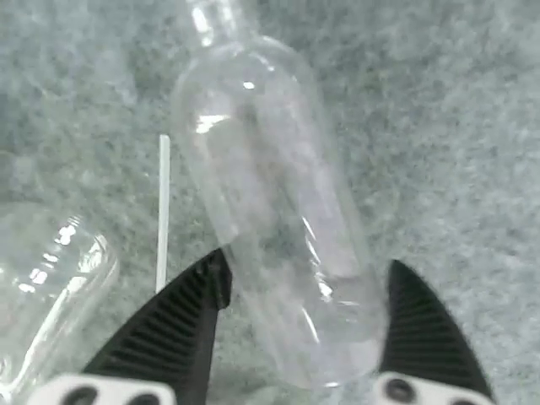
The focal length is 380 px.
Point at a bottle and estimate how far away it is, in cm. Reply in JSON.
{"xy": [271, 193], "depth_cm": 12.4}
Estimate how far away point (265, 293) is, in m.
0.134
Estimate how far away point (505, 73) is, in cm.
12.9
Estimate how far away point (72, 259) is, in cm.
14.2
